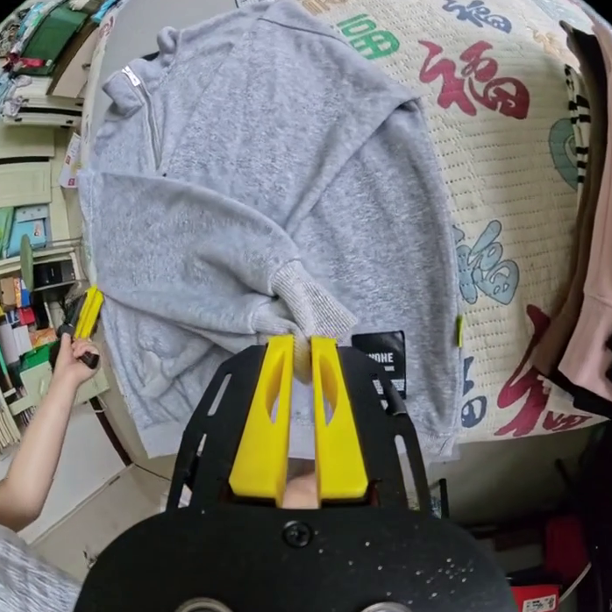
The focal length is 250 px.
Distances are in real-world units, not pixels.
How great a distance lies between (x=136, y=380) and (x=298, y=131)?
17.96 inches

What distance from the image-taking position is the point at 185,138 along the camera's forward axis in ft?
0.836

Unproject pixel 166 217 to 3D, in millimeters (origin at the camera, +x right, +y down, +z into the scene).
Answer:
(-179, -121, 285)

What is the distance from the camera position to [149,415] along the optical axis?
0.382 meters

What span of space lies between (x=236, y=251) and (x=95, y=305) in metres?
0.343

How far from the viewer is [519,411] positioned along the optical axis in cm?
19.3

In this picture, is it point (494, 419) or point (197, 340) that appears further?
point (197, 340)

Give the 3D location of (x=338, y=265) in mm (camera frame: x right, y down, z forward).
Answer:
(31, -39, 233)

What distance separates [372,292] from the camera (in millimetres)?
231

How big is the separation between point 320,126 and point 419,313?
0.654ft

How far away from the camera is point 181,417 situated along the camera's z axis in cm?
35.5

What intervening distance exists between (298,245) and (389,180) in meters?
0.105

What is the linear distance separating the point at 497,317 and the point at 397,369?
0.111 m

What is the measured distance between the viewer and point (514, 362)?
0.618ft

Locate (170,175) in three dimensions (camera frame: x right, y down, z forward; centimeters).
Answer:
(-17.1, -17.5, 27.3)

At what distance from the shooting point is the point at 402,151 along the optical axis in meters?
0.189

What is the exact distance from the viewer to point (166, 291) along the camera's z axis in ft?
0.981

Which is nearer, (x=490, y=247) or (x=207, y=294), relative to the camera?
(x=490, y=247)

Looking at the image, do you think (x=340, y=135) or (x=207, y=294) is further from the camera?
(x=207, y=294)

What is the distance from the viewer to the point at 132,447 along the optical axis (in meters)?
1.663

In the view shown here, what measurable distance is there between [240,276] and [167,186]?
177 millimetres
